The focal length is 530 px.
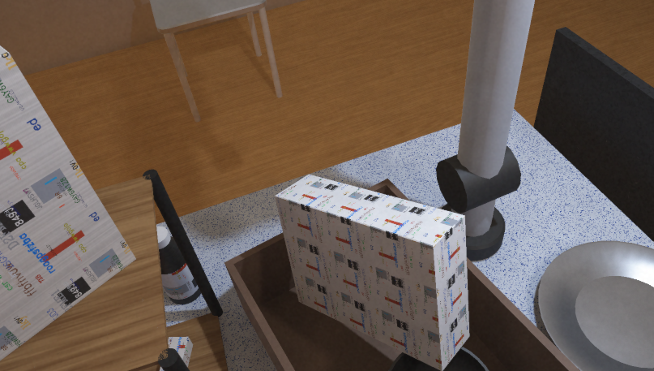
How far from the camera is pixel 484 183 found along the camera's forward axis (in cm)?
69.1

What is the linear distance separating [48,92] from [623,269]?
2.66m

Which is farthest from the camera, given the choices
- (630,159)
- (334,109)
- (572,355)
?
(334,109)

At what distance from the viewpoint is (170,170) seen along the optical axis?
6.946 feet

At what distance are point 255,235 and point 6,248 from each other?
49.8 cm

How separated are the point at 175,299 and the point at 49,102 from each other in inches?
85.07

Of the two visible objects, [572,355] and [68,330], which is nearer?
[68,330]

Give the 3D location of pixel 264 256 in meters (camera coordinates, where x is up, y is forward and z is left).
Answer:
(-0.095, 0.708, 0.084)

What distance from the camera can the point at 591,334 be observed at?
0.69 metres

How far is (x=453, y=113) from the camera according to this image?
2.18 m

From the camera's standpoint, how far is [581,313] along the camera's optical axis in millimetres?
711

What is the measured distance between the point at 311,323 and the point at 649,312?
455 millimetres

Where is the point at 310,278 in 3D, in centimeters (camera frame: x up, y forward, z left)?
(-11.4, 64.1, 2.0)

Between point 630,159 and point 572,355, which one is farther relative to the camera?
point 630,159

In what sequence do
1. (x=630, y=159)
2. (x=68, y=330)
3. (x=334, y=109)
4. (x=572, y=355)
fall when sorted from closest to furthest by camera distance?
(x=68, y=330) < (x=572, y=355) < (x=630, y=159) < (x=334, y=109)

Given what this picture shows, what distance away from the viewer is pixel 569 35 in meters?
0.93

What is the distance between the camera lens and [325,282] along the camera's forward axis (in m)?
0.62

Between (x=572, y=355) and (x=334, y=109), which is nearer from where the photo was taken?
(x=572, y=355)

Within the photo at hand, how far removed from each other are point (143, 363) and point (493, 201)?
513mm

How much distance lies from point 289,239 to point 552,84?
661 mm

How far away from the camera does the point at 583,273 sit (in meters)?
0.75

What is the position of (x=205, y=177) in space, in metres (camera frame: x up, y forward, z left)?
(0.032, 2.066, 0.478)

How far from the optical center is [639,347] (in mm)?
671
